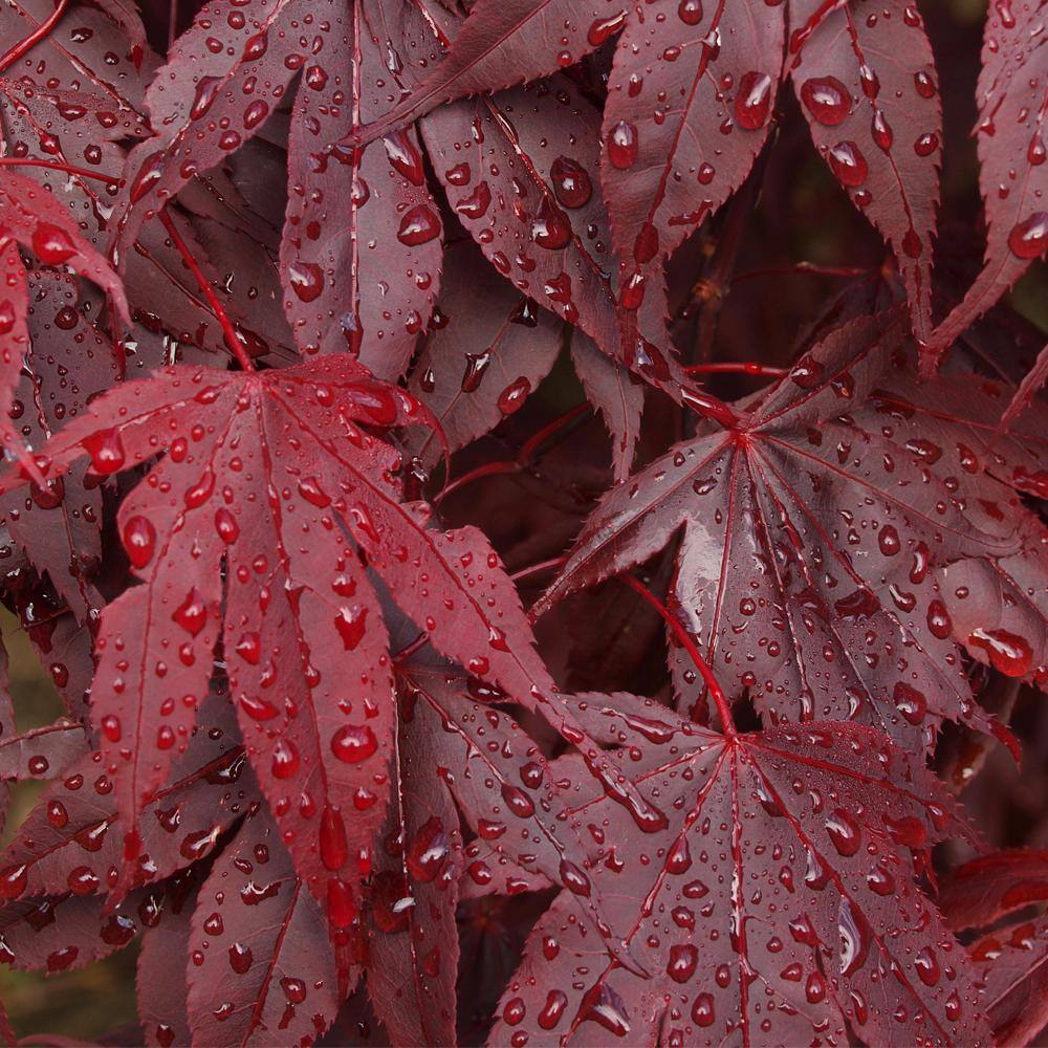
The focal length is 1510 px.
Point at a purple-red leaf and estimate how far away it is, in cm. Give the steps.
Location: (479, 353)
Opposite edges: (431, 464), (498, 276)
Apparent size = √((498 - 431)² + (464 - 276)²) = 200 px
True size ≈ 2.2 cm
Distance = focal length × true size / apparent size = 1510 × 2.2 / 200 = 16.6 cm
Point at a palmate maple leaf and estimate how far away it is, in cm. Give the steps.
Location: (825, 536)
Opposite edges: (536, 611), (1034, 431)
Apparent size = √((1034 - 536)² + (611 - 431)²) = 530 px
True size ≈ 5.8 cm
Distance = focal length × true size / apparent size = 1510 × 5.8 / 530 = 16.5 cm
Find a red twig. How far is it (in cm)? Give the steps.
Location: (209, 295)
Opposite edges: (162, 211), (250, 370)
Apparent size = √((250 - 162)² + (370 - 211)²) = 182 px
True size ≈ 1.8 cm
Distance = focal length × true size / apparent size = 1510 × 1.8 / 182 = 14.9 cm
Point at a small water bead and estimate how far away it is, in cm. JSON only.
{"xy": [1004, 651], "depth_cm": 16.5}
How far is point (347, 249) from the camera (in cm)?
14.8
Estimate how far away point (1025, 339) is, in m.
0.20
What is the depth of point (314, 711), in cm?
13.3
